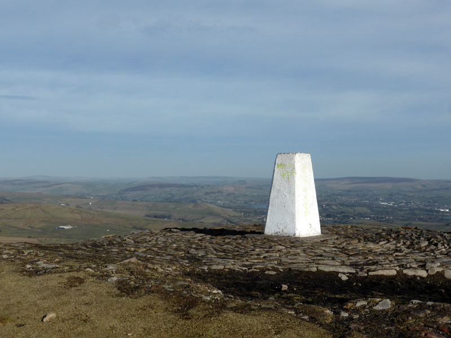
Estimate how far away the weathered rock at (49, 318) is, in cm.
684.4
